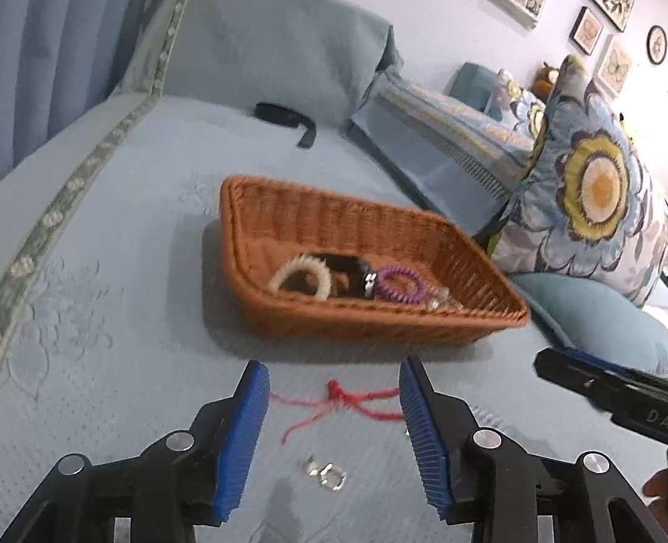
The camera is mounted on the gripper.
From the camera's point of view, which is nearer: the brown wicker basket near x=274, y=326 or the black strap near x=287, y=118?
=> the brown wicker basket
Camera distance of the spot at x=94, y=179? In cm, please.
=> about 39.4 cm
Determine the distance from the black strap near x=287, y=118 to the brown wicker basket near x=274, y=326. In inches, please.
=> about 34.6 in
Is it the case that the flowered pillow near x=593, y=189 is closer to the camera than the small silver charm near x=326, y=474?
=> nope
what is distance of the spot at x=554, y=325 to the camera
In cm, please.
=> about 48.1 cm
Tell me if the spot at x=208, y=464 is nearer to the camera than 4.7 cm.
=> nope
